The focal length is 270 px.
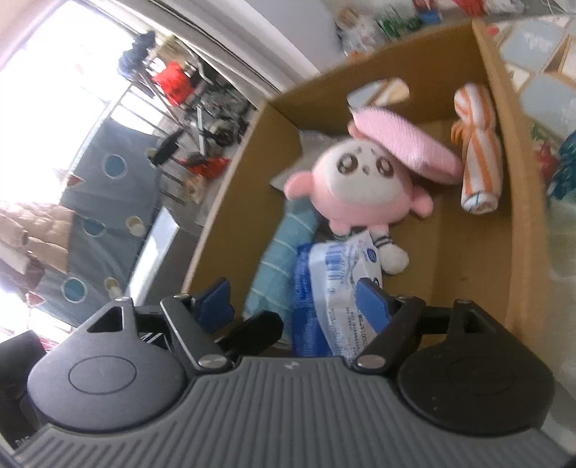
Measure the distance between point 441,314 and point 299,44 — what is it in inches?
59.90

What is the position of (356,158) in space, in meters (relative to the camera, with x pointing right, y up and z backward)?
(0.060, 0.057, -0.235)

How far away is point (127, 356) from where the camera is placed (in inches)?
2.04

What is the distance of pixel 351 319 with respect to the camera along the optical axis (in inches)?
7.82

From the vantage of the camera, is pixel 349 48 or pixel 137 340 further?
pixel 349 48

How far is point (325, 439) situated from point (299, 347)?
0.20 metres

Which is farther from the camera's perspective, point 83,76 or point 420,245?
point 83,76

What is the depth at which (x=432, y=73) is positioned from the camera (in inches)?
9.02

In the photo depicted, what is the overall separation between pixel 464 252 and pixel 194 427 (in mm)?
237

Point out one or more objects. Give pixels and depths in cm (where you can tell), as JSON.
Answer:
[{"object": "striped orange roll", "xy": [479, 151], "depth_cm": 19.0}, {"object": "pink doll", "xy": [360, 187], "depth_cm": 23.1}, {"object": "teal roll", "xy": [284, 266]}, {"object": "pink cloth", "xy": [403, 148]}]

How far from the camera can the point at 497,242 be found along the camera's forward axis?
0.18 meters

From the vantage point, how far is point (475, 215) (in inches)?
8.07

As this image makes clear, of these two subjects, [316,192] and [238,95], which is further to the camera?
[238,95]

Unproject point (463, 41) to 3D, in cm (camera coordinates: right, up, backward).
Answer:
(16.9, 17.5, -17.6)

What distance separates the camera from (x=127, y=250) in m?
1.94

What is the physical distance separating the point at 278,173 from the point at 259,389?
1.003ft

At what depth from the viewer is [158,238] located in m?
1.15

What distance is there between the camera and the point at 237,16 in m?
1.09
